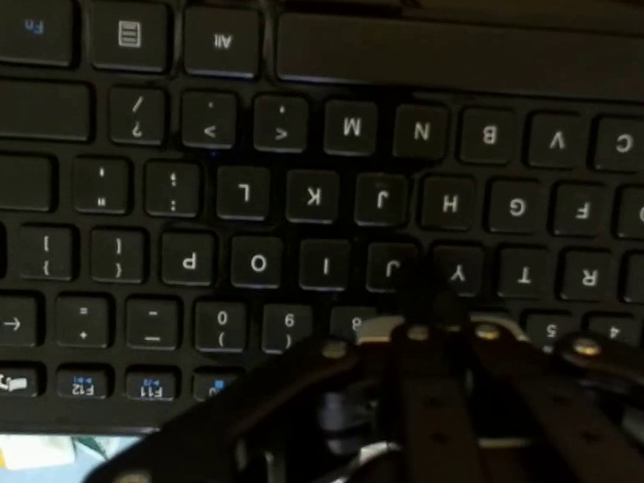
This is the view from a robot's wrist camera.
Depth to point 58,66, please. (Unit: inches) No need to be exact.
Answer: The camera is 6 inches from point 58,66.
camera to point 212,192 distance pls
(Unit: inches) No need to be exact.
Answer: Point 212,192 sits about 6 inches away.
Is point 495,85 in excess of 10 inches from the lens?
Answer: No.
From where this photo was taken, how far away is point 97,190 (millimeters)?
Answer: About 157 millimeters from the camera.
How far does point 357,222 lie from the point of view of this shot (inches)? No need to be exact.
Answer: It's 6 inches away.
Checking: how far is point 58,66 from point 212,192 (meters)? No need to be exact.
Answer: Looks like 0.05 meters.
